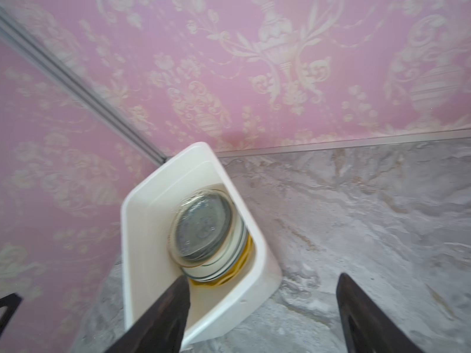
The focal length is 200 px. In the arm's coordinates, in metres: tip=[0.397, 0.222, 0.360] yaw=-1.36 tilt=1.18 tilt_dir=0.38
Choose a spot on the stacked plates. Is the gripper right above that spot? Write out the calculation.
Stacked plates: pixel (203, 229)
Going straight down, the gripper lands at: (334, 325)
Gap right in the image ≈ -0.257 m
Gap up in the image ≈ 0.181 m
Image right, in the arm's axes = (cos(yaw), sin(yaw)) = (cos(-1.36), sin(-1.36)) = (0.209, -0.978)
Image up, in the arm's axes = (-sin(yaw), cos(yaw)) = (0.978, 0.209)
Move = gap right · image right + gap up · image up = -0.257 · (0.209, -0.978) + 0.181 · (0.978, 0.209) = (0.123, 0.289) m
Target = tip + move = (0.397, 0.222) + (0.123, 0.289) = (0.520, 0.511) m
Length of the move = √(0.123² + 0.289²) = 0.314 m
Lined up (within 0.02 m)? 0.314 ≥ 0.02, so no
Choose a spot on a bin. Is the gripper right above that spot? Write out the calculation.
Bin: pixel (124, 220)
Going straight down, the gripper lands at: (334, 325)
Gap right in the image ≈ -0.365 m
Gap up in the image ≈ 0.168 m
Image right, in the arm's axes = (cos(yaw), sin(yaw)) = (cos(-1.36), sin(-1.36)) = (0.209, -0.978)
Image up, in the arm's axes = (-sin(yaw), cos(yaw)) = (0.978, 0.209)
Move = gap right · image right + gap up · image up = -0.365 · (0.209, -0.978) + 0.168 · (0.978, 0.209) = (0.088, 0.392) m
Target = tip + move = (0.397, 0.222) + (0.088, 0.392) = (0.485, 0.614) m
Length of the move = √(0.088² + 0.392²) = 0.402 m
Lined up (within 0.02 m)? 0.402 ≥ 0.02, so no
